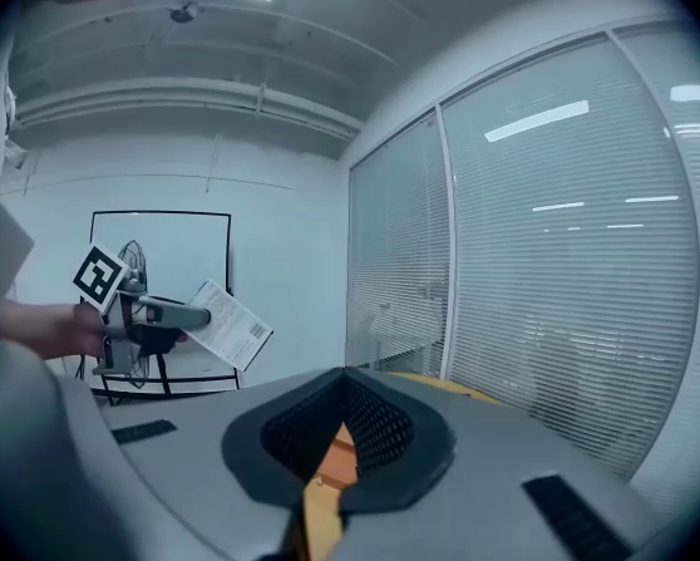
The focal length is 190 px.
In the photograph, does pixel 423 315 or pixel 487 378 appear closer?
pixel 487 378

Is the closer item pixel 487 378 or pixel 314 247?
pixel 487 378

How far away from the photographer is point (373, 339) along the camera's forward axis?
1567 millimetres

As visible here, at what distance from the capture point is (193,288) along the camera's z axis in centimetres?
121.4

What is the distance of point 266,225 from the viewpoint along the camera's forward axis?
67.87 inches

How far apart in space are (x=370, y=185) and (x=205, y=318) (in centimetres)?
164.2

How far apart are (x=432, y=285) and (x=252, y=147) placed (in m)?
2.104

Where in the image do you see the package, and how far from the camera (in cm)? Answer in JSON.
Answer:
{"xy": [233, 326], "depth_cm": 26.2}

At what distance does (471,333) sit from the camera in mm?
862

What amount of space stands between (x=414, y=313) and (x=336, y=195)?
1.577 m

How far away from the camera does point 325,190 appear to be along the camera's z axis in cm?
199.2

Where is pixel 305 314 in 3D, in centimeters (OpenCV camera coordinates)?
(-46.1, 35.2, 192.1)

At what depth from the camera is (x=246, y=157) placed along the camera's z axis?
1.569m

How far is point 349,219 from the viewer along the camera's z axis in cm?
187.4

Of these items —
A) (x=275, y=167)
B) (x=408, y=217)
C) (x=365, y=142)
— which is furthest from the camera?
(x=275, y=167)

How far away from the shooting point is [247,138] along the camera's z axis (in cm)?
154.8

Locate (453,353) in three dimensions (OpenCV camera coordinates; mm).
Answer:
(575, 406, 943)

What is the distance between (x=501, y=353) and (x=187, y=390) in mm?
2489
